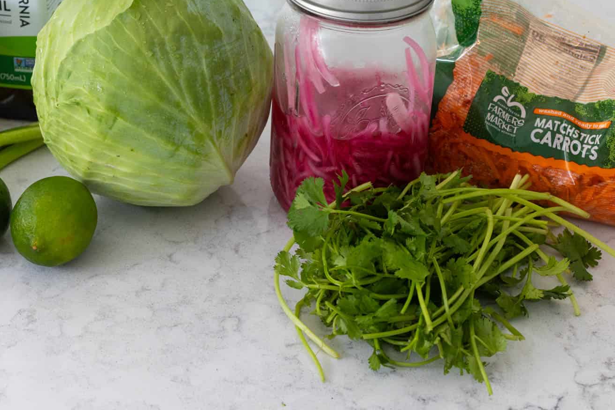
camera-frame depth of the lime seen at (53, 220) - 81.9 centimeters
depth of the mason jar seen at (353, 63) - 83.4 centimeters
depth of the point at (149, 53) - 81.9 centimeters
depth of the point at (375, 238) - 78.9 centimeters
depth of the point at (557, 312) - 82.8 centimeters
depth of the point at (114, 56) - 82.1 centimeters
